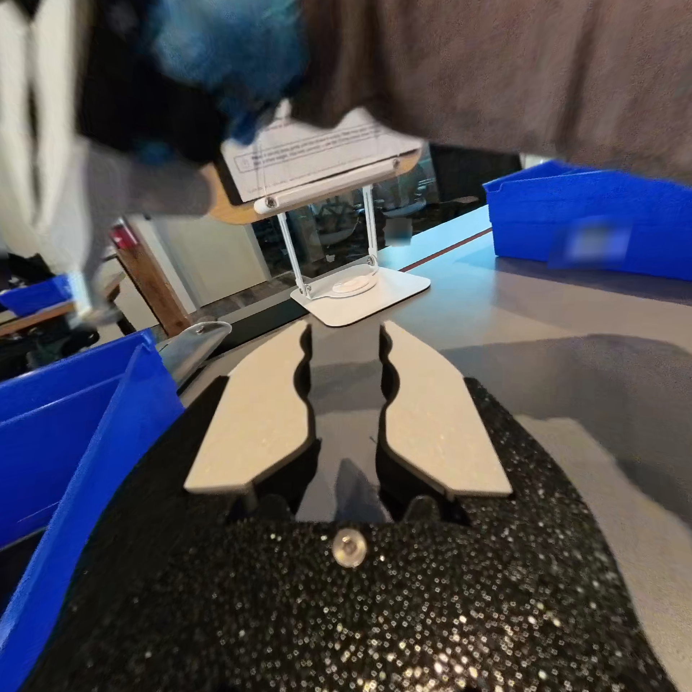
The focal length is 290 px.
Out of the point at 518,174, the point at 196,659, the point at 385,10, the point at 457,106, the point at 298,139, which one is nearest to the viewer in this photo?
the point at 196,659

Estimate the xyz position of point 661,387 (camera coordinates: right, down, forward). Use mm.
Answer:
(201, 26, 184)

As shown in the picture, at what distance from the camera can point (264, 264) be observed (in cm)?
376.6

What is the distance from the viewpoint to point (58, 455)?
22.1 cm

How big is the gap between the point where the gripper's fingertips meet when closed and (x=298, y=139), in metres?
0.330

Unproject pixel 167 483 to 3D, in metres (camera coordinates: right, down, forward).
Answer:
(-0.039, 0.030, 0.063)

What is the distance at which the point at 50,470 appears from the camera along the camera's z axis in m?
0.222

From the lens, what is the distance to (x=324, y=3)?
0.372 feet

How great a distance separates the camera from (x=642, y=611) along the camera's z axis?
108 mm

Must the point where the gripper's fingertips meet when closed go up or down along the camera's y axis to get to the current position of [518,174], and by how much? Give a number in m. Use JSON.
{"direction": "up", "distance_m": 0.234}

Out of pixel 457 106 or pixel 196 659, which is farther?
pixel 457 106

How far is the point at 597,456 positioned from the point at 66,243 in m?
0.270

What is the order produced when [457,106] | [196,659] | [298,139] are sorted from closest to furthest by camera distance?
[196,659], [457,106], [298,139]

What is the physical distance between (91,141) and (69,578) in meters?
0.130

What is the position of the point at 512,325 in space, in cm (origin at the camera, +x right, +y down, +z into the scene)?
(16.2, -2.0, 28.3)

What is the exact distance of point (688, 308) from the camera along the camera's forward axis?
0.786 ft

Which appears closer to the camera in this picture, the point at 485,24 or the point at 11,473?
the point at 485,24

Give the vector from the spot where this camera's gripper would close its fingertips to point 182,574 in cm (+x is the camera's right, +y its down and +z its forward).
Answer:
(-2.6, 4.5, -9.8)

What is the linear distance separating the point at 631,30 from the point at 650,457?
0.615 ft

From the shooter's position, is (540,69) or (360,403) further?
(360,403)

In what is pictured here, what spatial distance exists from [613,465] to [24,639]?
229mm

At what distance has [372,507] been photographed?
0.167 m

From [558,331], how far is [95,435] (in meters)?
0.324

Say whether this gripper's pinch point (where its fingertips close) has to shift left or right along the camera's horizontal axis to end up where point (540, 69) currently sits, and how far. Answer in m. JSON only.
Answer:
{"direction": "right", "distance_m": 0.081}

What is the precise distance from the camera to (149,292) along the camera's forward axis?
2.123m

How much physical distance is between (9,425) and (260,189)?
31.6 cm

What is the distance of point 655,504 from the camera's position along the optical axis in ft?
0.440
